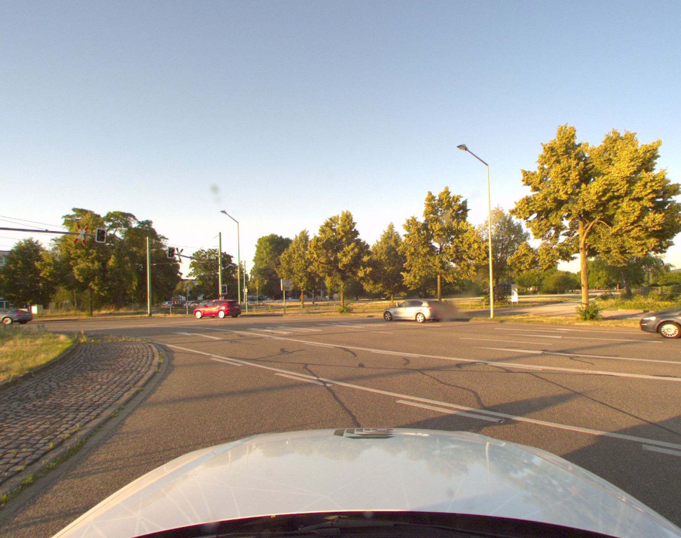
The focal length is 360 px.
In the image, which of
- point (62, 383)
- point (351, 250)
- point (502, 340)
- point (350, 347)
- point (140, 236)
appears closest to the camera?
point (62, 383)

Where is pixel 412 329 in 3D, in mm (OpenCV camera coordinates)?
(3408, 2807, 16647)

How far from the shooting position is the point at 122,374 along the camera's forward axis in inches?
284

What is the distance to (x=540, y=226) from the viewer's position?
1926 centimetres

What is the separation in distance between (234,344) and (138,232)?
151ft

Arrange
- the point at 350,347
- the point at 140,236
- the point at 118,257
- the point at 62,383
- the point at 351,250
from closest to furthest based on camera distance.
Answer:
the point at 62,383
the point at 350,347
the point at 351,250
the point at 118,257
the point at 140,236

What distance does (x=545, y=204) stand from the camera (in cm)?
1902

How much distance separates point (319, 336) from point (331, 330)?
270 cm

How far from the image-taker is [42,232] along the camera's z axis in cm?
2276

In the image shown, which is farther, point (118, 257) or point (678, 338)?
point (118, 257)

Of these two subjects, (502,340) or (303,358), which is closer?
(303,358)

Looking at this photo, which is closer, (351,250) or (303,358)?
(303,358)

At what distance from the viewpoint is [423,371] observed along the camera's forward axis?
279 inches

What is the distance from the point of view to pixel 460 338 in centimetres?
1249

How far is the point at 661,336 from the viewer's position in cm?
1223

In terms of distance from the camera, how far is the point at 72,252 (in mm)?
39782

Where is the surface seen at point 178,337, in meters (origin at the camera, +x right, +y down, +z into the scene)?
(-6.65, 2.83, 15.21)

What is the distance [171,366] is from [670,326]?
15.6 metres

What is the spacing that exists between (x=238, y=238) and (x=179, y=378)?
32.7m

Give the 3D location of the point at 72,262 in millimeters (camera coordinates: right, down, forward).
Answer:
(-28508, -572, 40403)

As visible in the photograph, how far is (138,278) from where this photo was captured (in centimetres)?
5720

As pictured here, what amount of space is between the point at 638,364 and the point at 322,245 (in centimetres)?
2615

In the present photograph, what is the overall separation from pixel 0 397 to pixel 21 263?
177 ft
